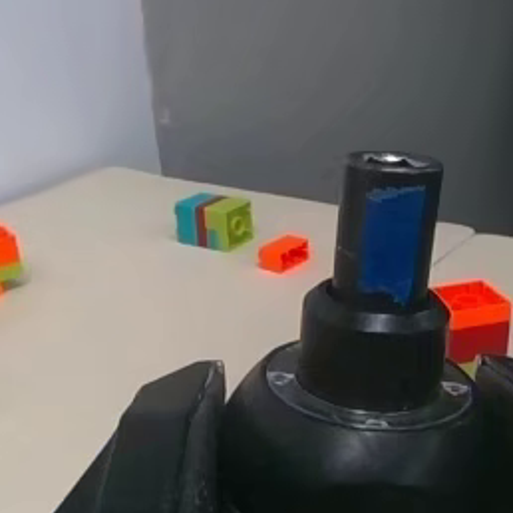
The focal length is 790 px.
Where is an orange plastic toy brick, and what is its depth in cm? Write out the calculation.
Location: (283, 251)
Opposite edges: (259, 265), (307, 241)
Size in pixels = √((307 − 259)² + (265 − 241)²) = 54 px
True size ≈ 3.8 cm
Depth = focal length × true size / size in pixels = 790 × 3.8 / 54 = 55.6 cm
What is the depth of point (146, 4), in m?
0.810
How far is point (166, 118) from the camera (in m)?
0.855
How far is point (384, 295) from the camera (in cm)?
8.2
